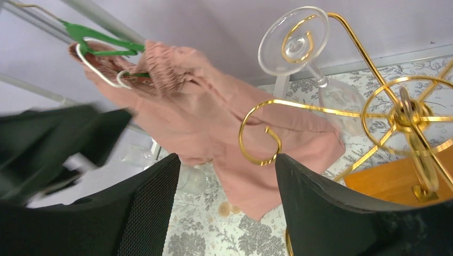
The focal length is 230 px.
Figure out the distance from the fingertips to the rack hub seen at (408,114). 120 mm
